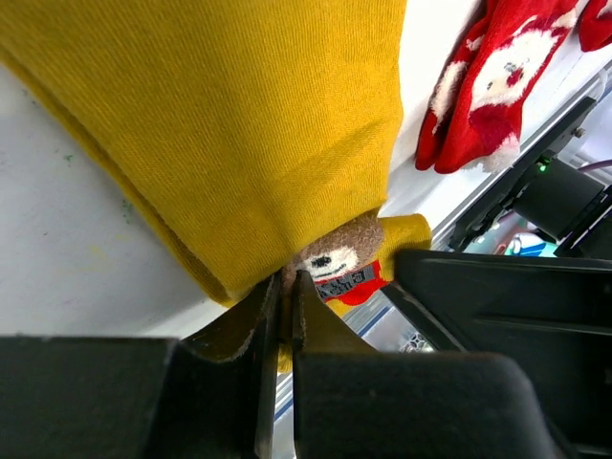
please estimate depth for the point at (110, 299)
10.2 cm
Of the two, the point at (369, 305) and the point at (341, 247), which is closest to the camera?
The point at (341, 247)
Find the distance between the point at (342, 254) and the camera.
14.4 cm
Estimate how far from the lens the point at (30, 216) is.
7.2 cm
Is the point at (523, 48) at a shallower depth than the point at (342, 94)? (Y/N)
N
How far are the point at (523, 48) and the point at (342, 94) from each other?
10.2 cm
